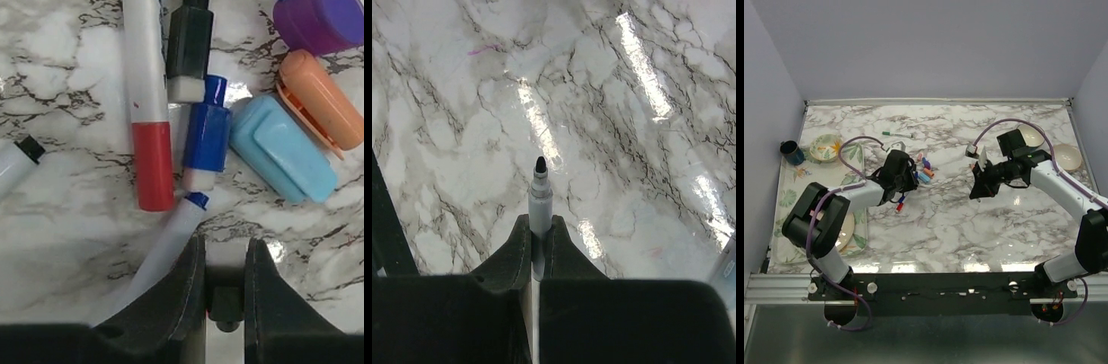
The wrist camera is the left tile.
(1) Teleop here, how wide is the red cap at (x=155, y=160) so I can set the jaws? [centimetres] Digits only.
Solution: 1.2
(2) What's the real length of the red cap at (x=155, y=160), longest dimension? [centimetres] Digits only.
Solution: 3.0
(3) Q: distance between the red cap at (x=155, y=160) and the purple cap at (x=320, y=16)? [centimetres] Digits only.
Solution: 7.3
